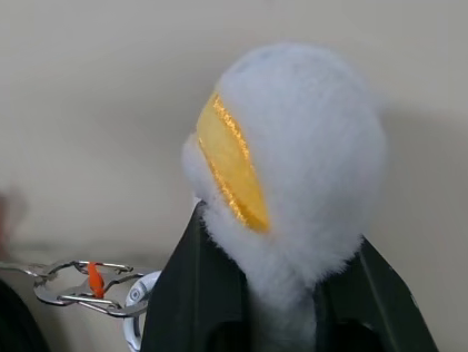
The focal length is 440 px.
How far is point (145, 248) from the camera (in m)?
0.138
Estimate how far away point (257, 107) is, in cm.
7.0
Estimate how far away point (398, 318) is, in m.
0.060
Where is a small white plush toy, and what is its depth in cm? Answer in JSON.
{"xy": [284, 156], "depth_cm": 6.5}
